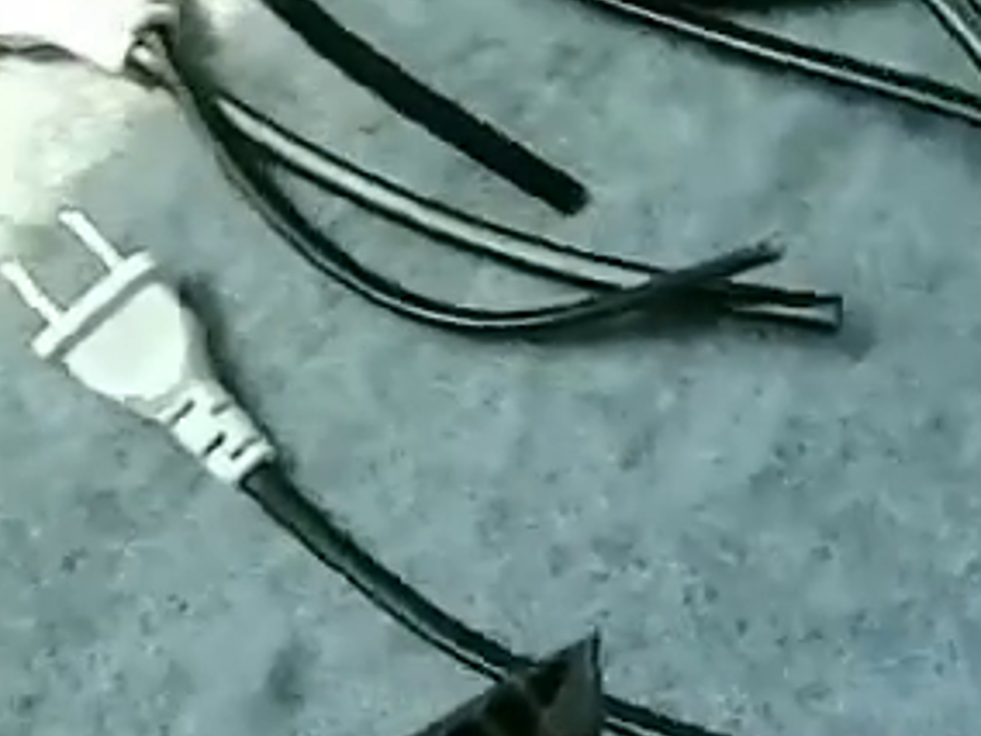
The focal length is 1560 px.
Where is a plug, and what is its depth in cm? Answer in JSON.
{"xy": [129, 336], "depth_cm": 24.2}
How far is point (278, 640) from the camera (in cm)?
24.5
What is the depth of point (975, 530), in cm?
21.3
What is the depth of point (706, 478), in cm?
22.5
